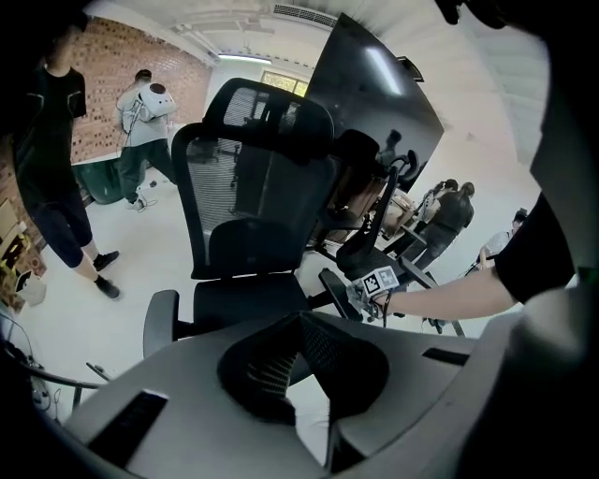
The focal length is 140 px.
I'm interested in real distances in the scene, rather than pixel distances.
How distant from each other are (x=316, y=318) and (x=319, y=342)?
0.017 meters

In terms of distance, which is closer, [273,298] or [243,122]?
[243,122]

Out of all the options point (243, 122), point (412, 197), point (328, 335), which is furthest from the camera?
point (412, 197)

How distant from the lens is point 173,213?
1207 millimetres

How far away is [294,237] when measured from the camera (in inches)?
21.27

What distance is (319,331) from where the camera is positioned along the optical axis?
8.0cm

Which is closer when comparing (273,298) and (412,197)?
(273,298)

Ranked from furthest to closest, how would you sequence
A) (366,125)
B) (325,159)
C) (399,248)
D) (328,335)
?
1. (399,248)
2. (366,125)
3. (325,159)
4. (328,335)

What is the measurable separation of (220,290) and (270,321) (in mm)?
548

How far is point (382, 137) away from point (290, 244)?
2.355 feet

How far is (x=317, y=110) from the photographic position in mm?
280

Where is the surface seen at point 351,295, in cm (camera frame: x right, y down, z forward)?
(18.9, 20.7, 47.9)

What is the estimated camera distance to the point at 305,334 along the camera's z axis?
94 mm

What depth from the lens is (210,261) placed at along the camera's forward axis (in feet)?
1.424

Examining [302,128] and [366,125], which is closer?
[302,128]

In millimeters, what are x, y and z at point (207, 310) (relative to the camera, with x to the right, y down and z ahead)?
(-349, 272, 446)

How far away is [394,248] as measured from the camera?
3.367ft

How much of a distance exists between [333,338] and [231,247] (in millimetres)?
450

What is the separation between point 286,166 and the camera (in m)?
0.368

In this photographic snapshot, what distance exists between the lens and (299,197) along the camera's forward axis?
44.9 cm

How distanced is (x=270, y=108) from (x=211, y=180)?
224 mm

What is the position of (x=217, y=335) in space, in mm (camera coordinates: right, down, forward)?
(-44, 52, 61)

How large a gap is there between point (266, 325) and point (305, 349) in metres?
0.043
